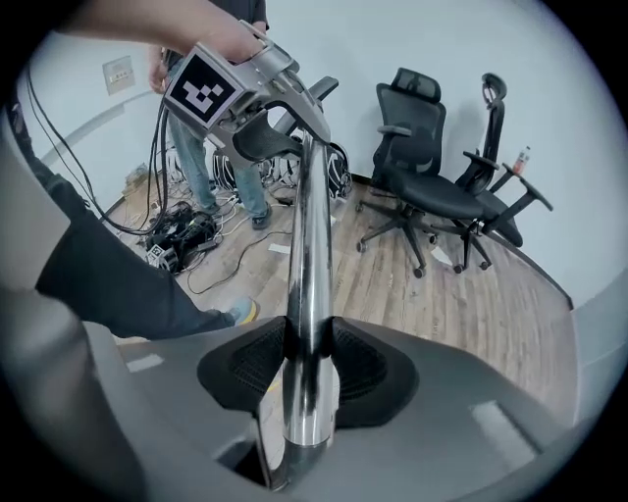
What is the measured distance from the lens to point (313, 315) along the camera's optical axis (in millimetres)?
95

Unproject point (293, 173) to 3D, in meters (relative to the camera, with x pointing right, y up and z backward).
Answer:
(-0.167, 0.678, -1.233)

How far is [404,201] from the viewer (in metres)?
0.542

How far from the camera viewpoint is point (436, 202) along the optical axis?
50.5 centimetres

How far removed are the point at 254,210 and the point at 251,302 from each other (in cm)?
58.3

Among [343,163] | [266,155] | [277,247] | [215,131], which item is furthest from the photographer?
[343,163]

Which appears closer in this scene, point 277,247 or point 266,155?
point 266,155

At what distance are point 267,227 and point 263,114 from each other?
0.928 m

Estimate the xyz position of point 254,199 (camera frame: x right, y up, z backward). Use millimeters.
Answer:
(-370, 318, -888)

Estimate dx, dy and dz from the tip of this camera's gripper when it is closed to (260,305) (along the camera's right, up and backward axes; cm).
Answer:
(-25.7, -23.2, -59.8)

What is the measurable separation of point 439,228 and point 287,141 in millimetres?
1304

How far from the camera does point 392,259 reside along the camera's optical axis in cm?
89.3

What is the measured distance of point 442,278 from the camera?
0.800 meters

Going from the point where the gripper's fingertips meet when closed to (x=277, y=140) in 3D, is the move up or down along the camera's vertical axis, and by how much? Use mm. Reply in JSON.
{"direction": "up", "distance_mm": 202}

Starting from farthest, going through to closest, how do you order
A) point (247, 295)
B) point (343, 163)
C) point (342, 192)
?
point (342, 192), point (343, 163), point (247, 295)

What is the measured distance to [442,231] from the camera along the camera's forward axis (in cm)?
106.4

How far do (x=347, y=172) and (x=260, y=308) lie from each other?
1173mm

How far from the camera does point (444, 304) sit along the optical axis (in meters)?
0.696

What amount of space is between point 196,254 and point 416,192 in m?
1.271

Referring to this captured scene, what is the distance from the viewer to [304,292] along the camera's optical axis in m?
0.098

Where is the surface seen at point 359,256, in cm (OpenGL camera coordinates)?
(29.3, -4.5, -90.4)

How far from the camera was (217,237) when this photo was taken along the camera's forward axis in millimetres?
958

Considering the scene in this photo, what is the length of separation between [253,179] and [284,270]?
22.43 inches

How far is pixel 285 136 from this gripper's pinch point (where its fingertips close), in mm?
232

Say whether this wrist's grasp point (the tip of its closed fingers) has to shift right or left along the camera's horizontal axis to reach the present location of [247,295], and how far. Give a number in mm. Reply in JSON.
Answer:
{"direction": "left", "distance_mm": 336}

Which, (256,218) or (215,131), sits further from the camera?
(256,218)
